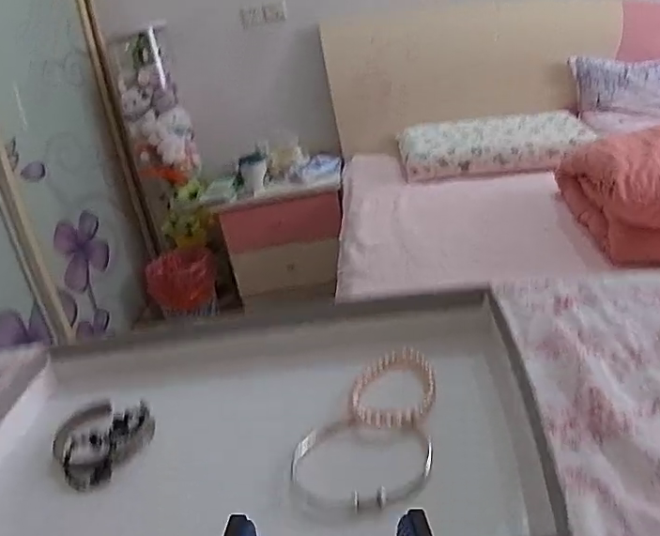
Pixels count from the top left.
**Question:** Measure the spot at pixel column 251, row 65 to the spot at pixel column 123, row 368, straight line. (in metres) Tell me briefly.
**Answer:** ~2.02 meters

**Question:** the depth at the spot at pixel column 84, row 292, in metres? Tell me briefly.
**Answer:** That's 1.86 meters.

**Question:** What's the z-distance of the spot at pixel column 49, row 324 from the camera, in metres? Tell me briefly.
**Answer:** Estimated at 1.65 meters.

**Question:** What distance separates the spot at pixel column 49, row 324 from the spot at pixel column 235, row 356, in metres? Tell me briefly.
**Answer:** Looks like 1.51 meters.

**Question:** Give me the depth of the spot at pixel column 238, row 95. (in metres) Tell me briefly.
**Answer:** Around 2.25 meters.

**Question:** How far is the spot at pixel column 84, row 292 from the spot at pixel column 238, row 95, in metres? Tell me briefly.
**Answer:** About 0.98 meters.

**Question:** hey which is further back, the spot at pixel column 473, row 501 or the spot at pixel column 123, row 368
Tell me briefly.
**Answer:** The spot at pixel column 123, row 368 is the farther one.

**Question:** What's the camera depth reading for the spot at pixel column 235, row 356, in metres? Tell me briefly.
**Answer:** Somewhere near 0.38 meters.

